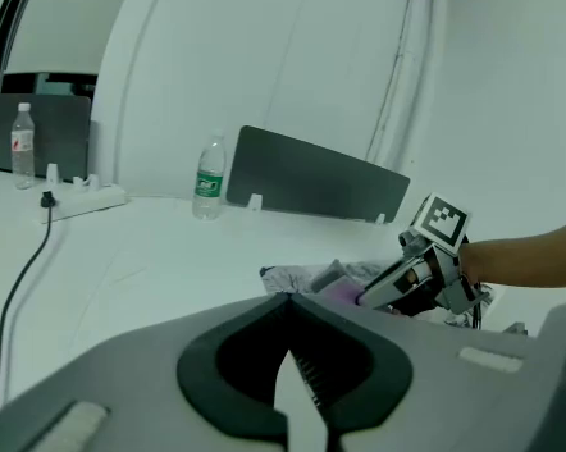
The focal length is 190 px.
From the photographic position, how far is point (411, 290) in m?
0.218

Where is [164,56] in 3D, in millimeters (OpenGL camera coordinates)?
(-366, 500, -398)

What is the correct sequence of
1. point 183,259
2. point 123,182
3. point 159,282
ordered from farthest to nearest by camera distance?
point 123,182, point 183,259, point 159,282

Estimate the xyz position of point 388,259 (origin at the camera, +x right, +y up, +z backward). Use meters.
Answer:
(0.318, -0.107, -0.543)

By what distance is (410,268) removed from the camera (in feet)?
0.731

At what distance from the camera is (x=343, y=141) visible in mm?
742

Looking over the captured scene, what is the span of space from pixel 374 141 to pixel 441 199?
0.691 m

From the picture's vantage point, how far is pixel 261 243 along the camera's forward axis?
45.3 cm

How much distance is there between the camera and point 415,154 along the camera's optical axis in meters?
0.793

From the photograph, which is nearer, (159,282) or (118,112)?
(159,282)

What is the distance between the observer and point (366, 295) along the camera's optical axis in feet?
0.806

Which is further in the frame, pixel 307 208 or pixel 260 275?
pixel 307 208

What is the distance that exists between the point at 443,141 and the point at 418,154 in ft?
0.611

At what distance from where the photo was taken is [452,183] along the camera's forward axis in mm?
762

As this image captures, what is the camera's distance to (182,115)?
0.507 meters

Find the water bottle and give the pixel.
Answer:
(209, 181)

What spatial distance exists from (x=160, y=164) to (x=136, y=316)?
1.707ft

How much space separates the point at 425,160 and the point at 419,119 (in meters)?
0.240
